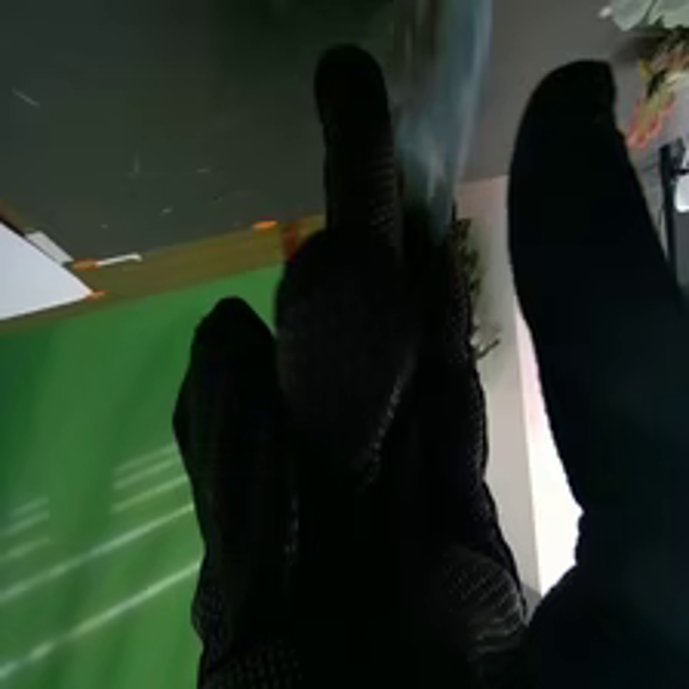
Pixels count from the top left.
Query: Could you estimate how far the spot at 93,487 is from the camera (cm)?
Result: 97.0 cm or so.
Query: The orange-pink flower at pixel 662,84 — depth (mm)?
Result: It's about 192 mm away.
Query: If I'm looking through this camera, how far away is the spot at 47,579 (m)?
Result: Its depth is about 0.920 m.
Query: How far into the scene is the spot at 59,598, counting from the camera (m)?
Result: Its depth is about 0.929 m.
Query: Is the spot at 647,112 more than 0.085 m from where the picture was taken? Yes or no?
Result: yes
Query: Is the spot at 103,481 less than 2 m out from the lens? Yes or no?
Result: yes
